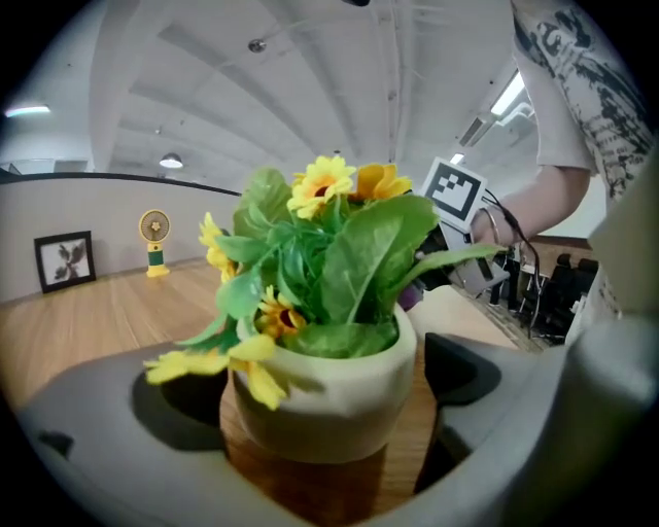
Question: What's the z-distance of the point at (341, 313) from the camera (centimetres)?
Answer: About 8.4 cm.

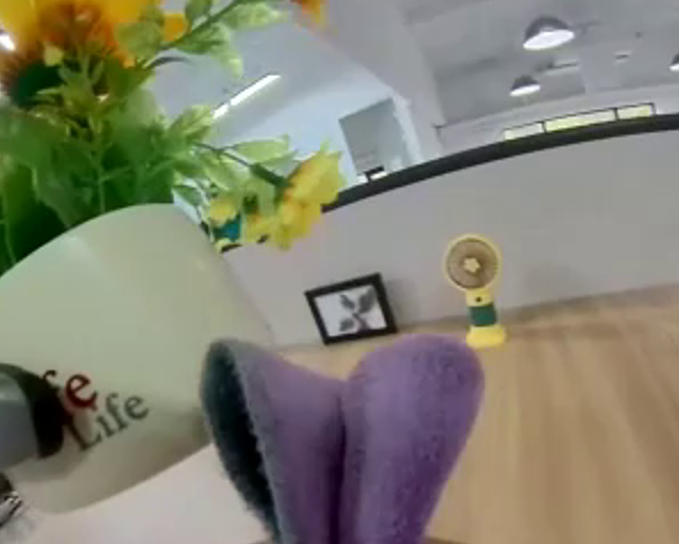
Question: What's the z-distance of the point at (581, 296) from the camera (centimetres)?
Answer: About 48.7 cm.

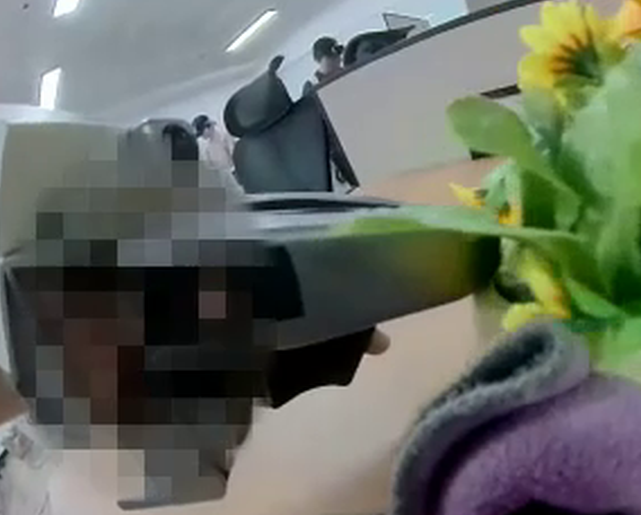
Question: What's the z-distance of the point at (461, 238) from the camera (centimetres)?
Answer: About 8.6 cm.

